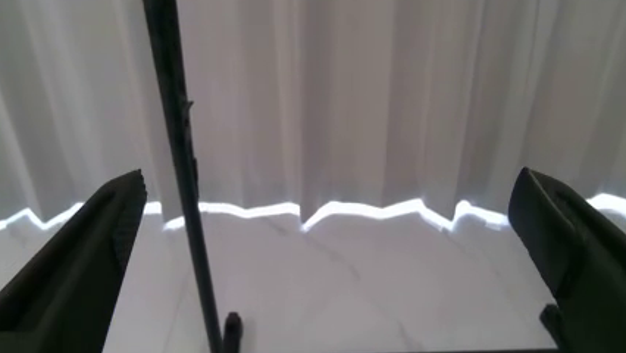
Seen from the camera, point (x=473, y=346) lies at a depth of 1.01 m.
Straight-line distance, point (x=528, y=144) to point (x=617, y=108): 0.25 m.
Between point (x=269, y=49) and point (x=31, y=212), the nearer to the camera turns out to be point (x=269, y=49).
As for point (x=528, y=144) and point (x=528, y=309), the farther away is point (x=528, y=144).
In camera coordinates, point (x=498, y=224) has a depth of 1.40 m.
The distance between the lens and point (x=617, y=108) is 1.34 m.
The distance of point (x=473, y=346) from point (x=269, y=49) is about 0.86 m.
